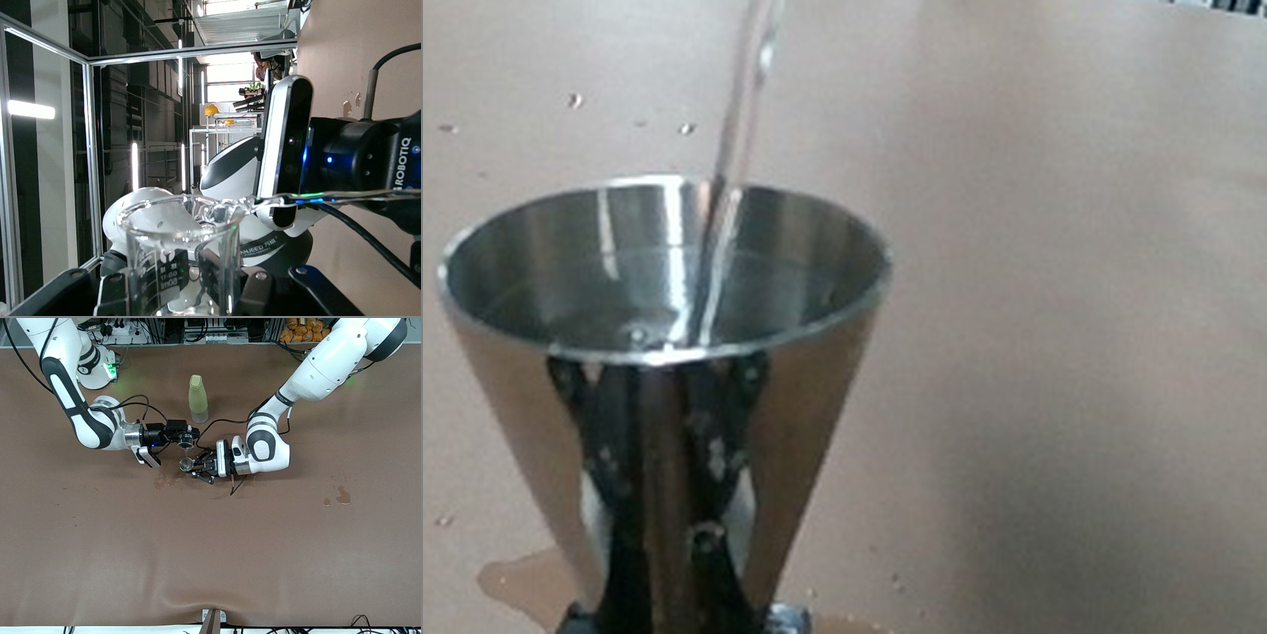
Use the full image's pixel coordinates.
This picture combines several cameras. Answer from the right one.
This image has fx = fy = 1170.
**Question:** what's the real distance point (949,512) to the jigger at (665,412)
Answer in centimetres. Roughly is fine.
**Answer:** 26 centimetres

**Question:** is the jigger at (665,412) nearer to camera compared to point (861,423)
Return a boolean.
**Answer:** true

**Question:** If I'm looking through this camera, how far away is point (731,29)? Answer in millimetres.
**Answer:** 826 millimetres

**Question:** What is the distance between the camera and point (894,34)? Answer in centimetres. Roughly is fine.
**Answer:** 88 centimetres

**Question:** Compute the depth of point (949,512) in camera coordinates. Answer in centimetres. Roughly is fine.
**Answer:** 36 centimetres

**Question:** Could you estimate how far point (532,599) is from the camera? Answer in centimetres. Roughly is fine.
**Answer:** 29 centimetres

